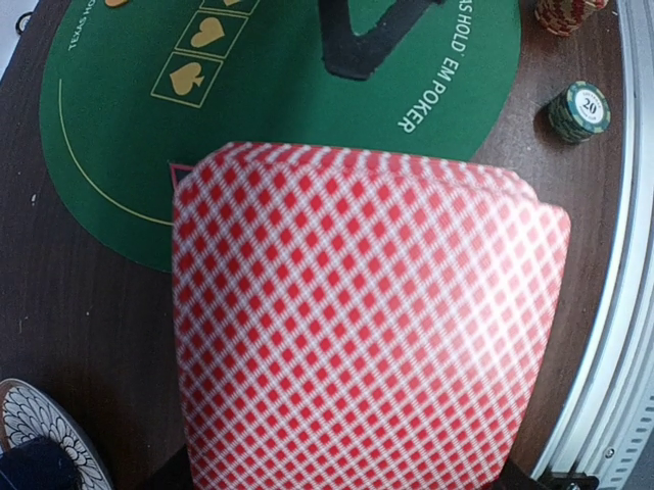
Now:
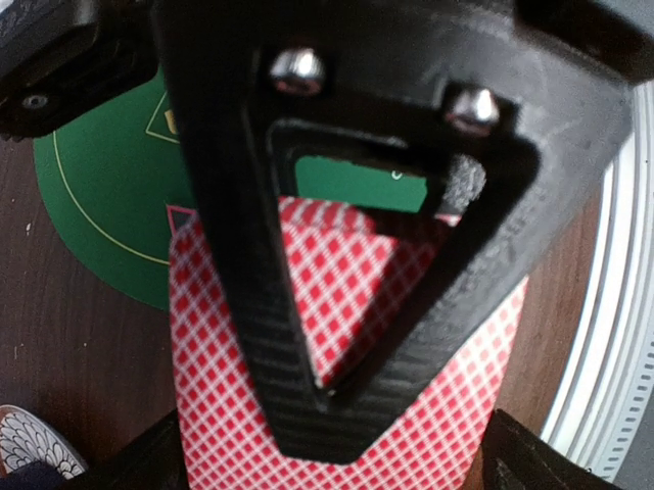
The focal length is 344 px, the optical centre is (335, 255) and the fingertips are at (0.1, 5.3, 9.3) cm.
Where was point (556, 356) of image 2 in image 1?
[580, 325]
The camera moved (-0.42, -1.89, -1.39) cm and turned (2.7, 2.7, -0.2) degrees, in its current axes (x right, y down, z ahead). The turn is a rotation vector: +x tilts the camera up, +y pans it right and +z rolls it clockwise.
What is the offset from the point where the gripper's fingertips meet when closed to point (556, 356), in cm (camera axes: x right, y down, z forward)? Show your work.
In image 1: (580, 325)
Lens distortion: too large to triangulate
Depth by eye ≈ 23.4 cm
Right of the camera ≈ 18.1 cm
Down from the camera ≈ 8.3 cm
Offset = (right, down, depth) − fingertips = (18.1, 8.3, 23.4) − (0.1, 5.3, 9.3) = (18.0, 3.0, 14.1) cm
Is that point where the fingertips would close? no
